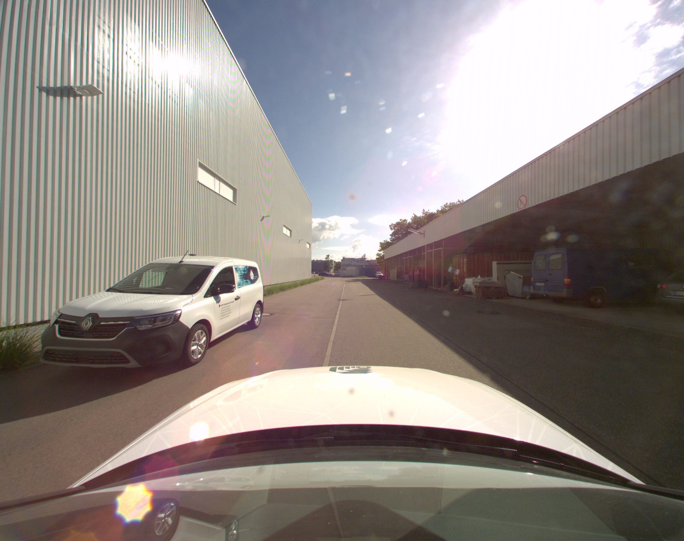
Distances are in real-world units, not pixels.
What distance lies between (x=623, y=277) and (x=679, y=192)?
614 cm

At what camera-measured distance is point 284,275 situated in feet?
95.2

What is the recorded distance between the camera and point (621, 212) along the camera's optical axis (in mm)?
14725

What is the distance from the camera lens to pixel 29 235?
19.0 ft

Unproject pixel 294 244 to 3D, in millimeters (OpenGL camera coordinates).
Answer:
(-6962, 3221, -33800)

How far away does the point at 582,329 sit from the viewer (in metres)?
6.15

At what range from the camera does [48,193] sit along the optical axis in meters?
6.13

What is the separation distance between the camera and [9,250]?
5416 millimetres

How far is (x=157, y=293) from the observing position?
162 inches

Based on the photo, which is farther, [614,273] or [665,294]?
[614,273]

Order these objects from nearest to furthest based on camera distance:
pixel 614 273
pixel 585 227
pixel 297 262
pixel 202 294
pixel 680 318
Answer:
pixel 202 294 < pixel 680 318 < pixel 614 273 < pixel 585 227 < pixel 297 262

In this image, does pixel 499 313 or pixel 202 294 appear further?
pixel 499 313

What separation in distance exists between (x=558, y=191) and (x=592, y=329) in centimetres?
482

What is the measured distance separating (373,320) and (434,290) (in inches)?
497

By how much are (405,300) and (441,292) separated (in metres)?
5.13

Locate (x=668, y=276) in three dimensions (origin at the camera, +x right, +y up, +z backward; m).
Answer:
(9.76, -0.23, -7.76)

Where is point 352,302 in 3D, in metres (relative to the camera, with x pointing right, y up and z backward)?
(0.32, -1.72, -13.49)

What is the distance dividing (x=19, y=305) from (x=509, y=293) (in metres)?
17.9

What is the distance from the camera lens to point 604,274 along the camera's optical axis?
31.2ft

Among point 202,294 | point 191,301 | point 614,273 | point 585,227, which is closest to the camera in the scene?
point 191,301

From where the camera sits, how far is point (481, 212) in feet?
44.4

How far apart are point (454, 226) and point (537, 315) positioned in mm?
9728

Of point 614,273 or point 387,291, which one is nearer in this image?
point 614,273
